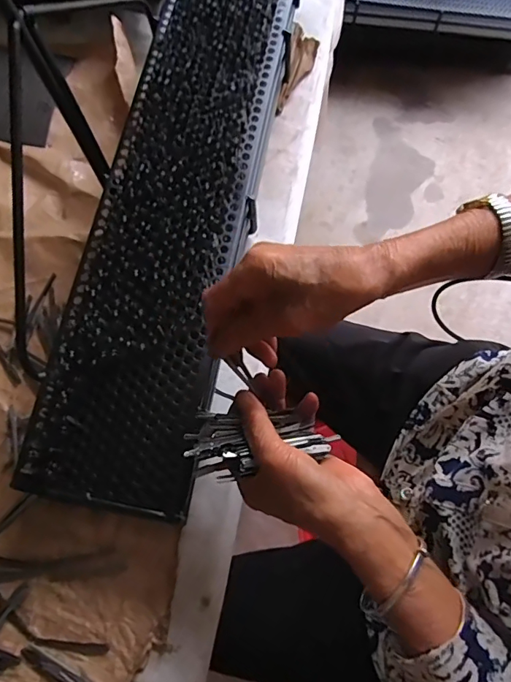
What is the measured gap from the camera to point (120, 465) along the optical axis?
38.6 centimetres

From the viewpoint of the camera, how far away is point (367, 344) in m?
0.54

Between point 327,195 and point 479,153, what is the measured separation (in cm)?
49.0

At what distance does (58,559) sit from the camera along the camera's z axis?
420 millimetres

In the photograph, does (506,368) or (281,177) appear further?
(281,177)

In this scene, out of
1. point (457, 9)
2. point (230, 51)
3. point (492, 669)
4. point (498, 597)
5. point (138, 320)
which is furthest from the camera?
point (457, 9)

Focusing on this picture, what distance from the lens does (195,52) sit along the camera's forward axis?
0.50m

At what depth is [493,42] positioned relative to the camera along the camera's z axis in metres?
1.27

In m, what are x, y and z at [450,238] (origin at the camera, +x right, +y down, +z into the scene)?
(0.140, -0.073, 0.332)

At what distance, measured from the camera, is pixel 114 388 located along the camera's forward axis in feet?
1.32

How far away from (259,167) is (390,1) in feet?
3.52

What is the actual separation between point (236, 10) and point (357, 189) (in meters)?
0.82

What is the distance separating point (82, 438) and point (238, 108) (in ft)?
1.18

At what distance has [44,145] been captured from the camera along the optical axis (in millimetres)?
575

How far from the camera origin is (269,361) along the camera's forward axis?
36.1 centimetres

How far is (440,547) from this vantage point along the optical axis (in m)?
0.36

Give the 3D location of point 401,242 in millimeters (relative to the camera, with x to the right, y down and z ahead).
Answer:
(103, -69, 327)

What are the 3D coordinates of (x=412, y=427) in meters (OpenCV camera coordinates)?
(0.162, 0.090, 0.475)

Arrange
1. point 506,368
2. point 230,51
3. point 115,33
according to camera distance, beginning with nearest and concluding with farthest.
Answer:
1. point 506,368
2. point 230,51
3. point 115,33

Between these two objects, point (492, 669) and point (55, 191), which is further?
point (55, 191)

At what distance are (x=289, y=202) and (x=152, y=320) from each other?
235 millimetres

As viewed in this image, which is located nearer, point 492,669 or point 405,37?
point 492,669

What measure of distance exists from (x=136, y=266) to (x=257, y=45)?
0.28 metres
